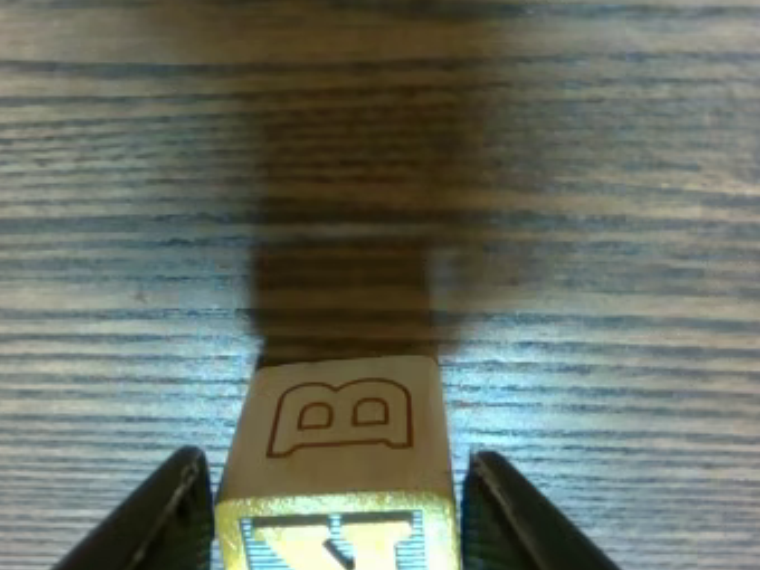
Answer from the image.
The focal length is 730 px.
What distance is the yellowish block at (336,517) from the camera at in inches? Roughly is fine. Answer: about 3in
